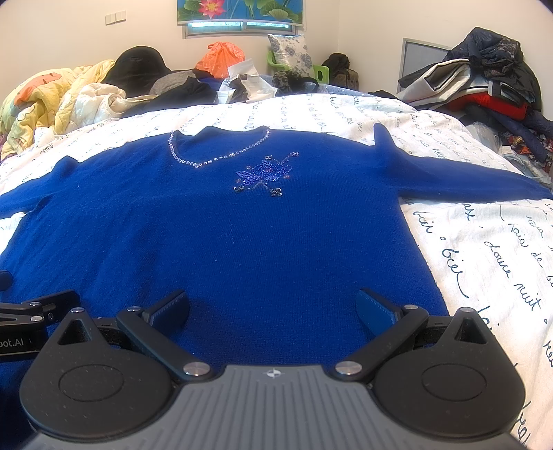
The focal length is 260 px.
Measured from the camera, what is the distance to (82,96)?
0.585m

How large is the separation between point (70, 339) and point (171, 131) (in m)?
0.467

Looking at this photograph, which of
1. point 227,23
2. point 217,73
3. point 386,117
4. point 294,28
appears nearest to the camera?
point 386,117

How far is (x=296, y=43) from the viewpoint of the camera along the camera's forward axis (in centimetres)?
200.5

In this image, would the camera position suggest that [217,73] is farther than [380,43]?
No

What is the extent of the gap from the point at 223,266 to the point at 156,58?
3.498ft

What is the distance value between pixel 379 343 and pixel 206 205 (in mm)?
188

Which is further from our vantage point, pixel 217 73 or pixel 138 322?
pixel 217 73

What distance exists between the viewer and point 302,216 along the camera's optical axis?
8.22 inches

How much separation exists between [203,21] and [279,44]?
736mm

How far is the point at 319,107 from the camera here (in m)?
0.596

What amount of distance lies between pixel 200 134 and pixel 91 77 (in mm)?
759

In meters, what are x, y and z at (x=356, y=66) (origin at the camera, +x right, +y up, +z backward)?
(0.886, 1.794, -2.297)

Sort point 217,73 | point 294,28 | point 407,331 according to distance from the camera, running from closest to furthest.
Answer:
1. point 407,331
2. point 217,73
3. point 294,28

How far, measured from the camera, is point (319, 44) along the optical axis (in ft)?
7.409

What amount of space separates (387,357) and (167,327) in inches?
3.52

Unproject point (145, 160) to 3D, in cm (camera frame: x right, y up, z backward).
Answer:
(-18.3, 10.1, -32.5)

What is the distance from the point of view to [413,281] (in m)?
0.152

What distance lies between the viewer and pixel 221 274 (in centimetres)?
16.2

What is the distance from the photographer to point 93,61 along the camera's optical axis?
1356 millimetres

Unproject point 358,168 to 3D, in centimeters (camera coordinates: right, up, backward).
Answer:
(9.6, 7.4, -28.3)

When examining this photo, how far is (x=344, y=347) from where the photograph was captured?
12.5cm

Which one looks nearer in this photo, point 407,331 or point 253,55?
point 407,331
